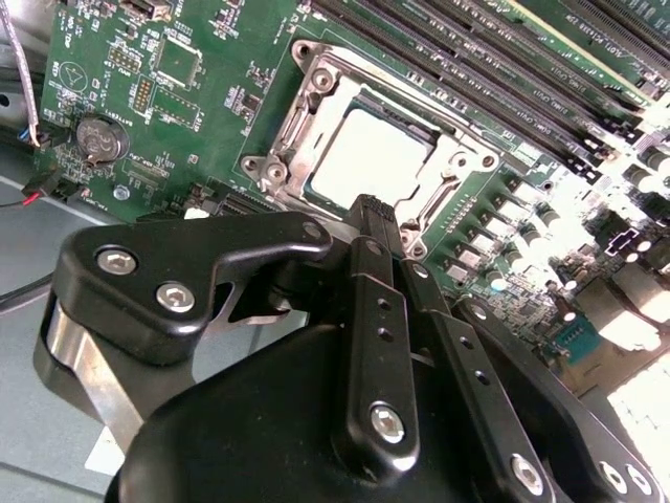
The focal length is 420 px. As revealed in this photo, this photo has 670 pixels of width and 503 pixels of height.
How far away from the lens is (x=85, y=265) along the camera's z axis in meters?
0.07

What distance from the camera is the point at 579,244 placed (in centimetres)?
20.8

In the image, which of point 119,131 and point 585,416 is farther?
point 119,131

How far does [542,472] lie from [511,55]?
5.98 inches

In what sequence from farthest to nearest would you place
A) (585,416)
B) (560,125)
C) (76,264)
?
(560,125), (585,416), (76,264)

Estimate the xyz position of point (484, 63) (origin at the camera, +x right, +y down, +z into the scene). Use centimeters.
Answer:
(6.0, -7.4, 16.5)

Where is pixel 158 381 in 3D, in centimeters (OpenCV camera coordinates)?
(-2.9, 2.2, 6.9)

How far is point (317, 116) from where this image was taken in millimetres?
175

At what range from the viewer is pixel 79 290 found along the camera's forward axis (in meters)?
0.07

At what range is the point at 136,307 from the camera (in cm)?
6.8

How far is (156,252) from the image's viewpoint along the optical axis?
0.08 meters

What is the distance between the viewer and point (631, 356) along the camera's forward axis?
0.681 feet

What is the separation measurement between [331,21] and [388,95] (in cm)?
3.7

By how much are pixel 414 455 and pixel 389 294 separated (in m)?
0.04

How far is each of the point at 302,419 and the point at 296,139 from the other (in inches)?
5.51

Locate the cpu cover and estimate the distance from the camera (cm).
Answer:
(315,100), 17.4 cm

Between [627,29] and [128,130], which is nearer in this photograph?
[627,29]

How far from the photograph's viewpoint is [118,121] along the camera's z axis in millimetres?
190
